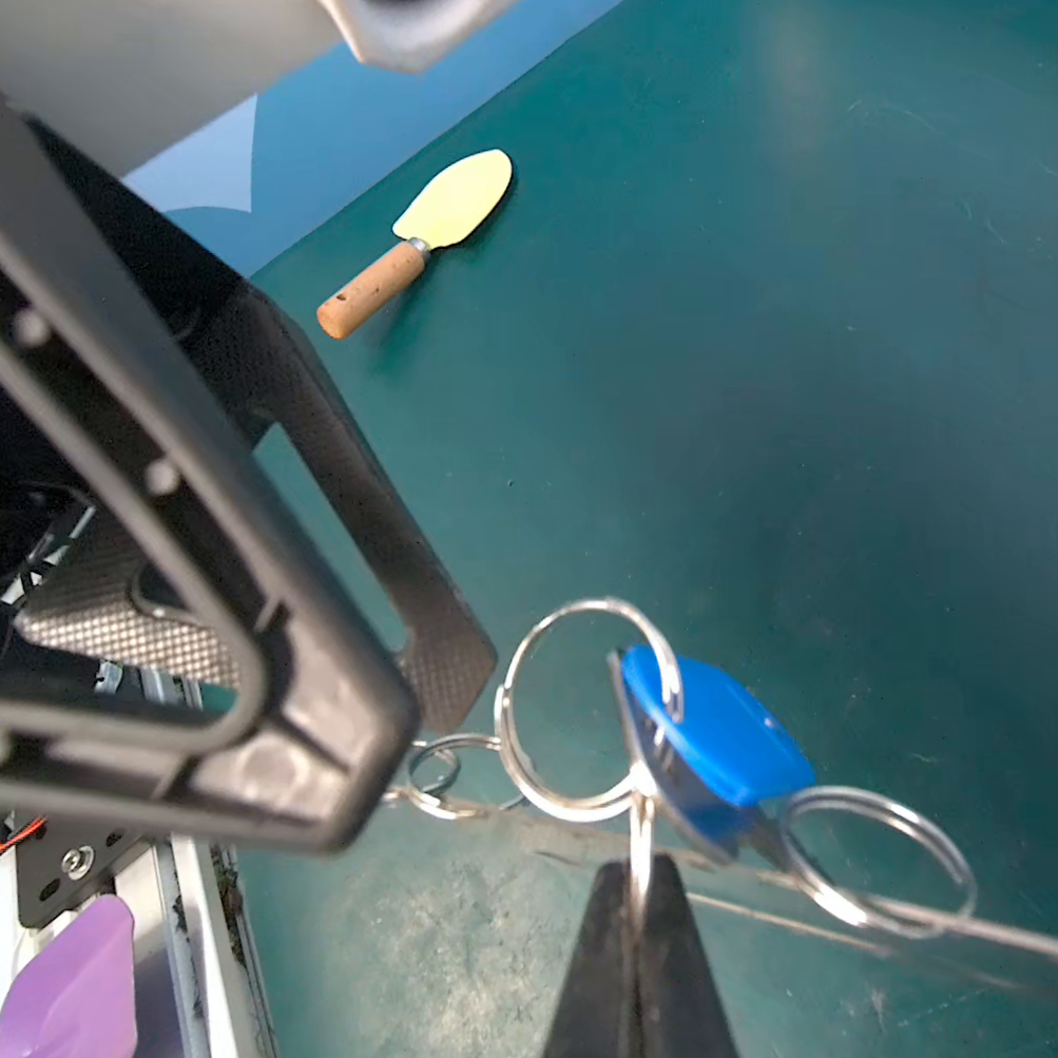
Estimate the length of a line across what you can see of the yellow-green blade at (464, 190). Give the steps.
True span ≈ 9.2 cm
Endpoints: (421, 240), (501, 150)
Apparent span = √((501 - 421)² + (240 - 150)²) = 120 px
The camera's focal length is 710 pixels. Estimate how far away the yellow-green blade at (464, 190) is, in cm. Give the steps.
Depth = focal length · true span / apparent span = 710 · 9.2 / 120 = 54.4 cm
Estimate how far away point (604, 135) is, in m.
0.515
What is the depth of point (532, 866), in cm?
27.5
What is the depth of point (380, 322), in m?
0.483
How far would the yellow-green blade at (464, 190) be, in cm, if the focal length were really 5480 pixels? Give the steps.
Depth = focal length · true span / apparent span = 5480 · 9.2 / 120 = 420.1 cm
